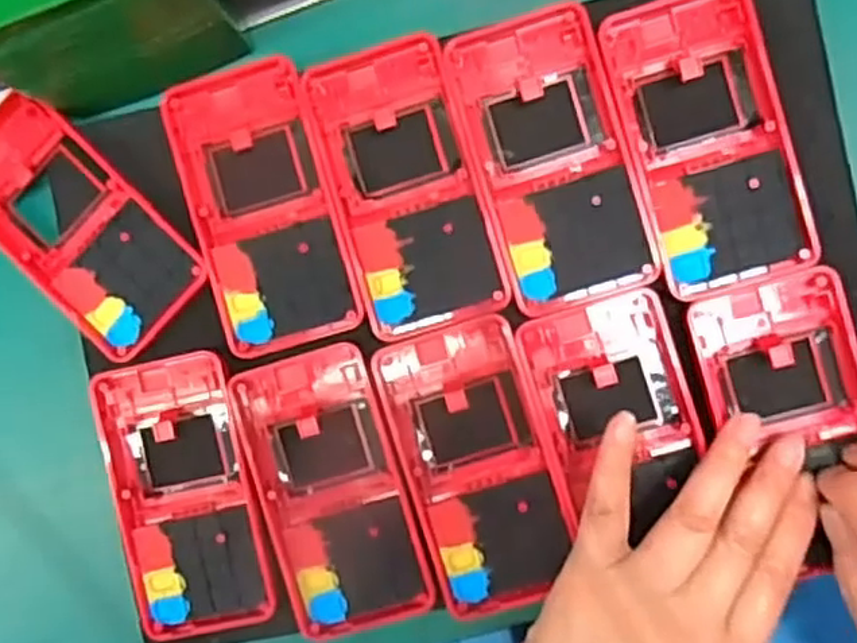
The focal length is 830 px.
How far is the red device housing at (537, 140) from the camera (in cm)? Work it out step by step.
Edges: (509, 21), (590, 299)
True size ≈ 12.2 cm
Size in the image = sqrt((590 - 509)^2 + (299 - 21)^2) = 290 px
Distance = focal length * true size / size in the image = 830 * 12.2 / 290 = 34.9 cm
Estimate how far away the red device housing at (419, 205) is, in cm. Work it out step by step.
Edges: (366, 51), (446, 323)
True size ≈ 12.3 cm
Size in the image = sqrt((446 - 366)^2 + (323 - 51)^2) = 284 px
Distance = focal length * true size / size in the image = 830 * 12.3 / 284 = 35.9 cm
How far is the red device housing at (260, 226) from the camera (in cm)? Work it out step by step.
Edges: (222, 71), (302, 346)
True size ≈ 12.6 cm
Size in the image = sqrt((302 - 222)^2 + (346 - 71)^2) = 286 px
Distance = focal length * true size / size in the image = 830 * 12.6 / 286 = 36.6 cm
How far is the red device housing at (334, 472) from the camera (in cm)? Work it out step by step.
Edges: (289, 358), (373, 629)
True size ≈ 12.5 cm
Size in the image = sqrt((373 - 289)^2 + (629 - 358)^2) = 284 px
Distance = focal length * true size / size in the image = 830 * 12.5 / 284 = 36.5 cm
